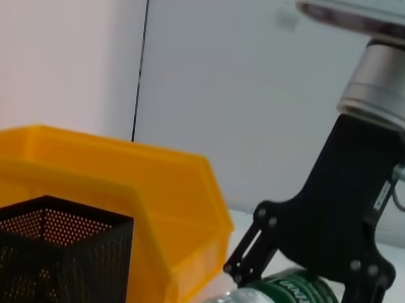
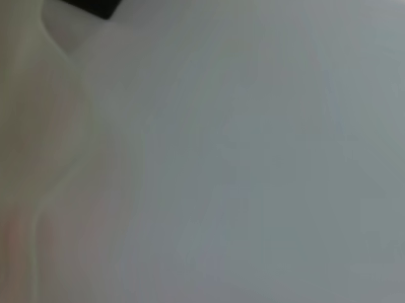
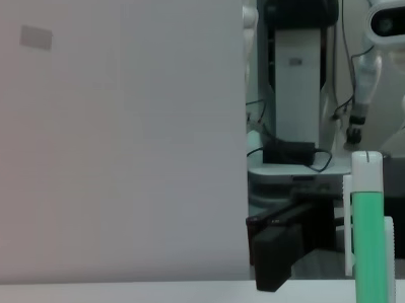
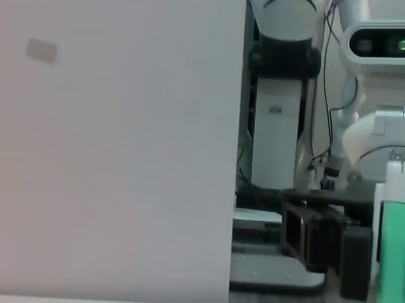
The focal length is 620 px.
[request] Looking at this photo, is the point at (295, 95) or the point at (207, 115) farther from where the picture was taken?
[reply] the point at (295, 95)
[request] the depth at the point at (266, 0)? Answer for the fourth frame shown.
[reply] approximately 2098 millimeters
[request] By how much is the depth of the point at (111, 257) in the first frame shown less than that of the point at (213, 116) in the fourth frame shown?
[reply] 258 millimeters
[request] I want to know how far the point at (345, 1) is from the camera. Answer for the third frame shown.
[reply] approximately 2190 millimeters
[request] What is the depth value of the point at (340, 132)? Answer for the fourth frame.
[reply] approximately 2176 millimeters
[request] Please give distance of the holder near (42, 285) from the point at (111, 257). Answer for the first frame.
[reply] approximately 47 millimeters
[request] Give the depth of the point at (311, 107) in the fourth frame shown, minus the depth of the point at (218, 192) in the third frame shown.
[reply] 1710 millimeters
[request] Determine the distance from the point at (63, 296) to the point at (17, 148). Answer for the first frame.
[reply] approximately 273 millimeters
